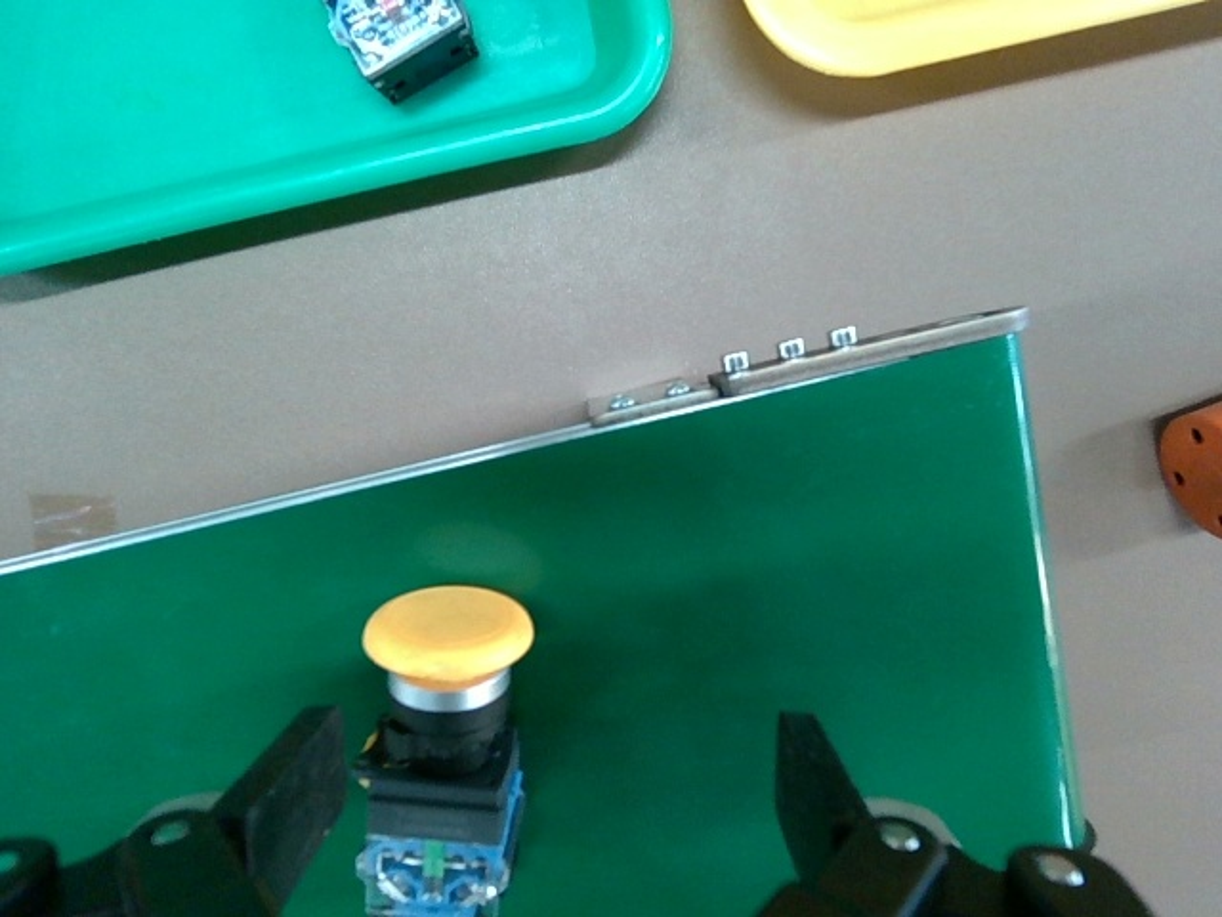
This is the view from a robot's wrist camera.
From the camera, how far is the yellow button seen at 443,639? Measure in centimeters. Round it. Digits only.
17
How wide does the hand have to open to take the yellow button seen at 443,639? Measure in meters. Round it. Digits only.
0.04
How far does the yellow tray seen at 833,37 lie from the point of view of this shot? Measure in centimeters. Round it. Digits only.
21
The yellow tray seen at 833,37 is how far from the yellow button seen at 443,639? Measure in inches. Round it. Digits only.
8
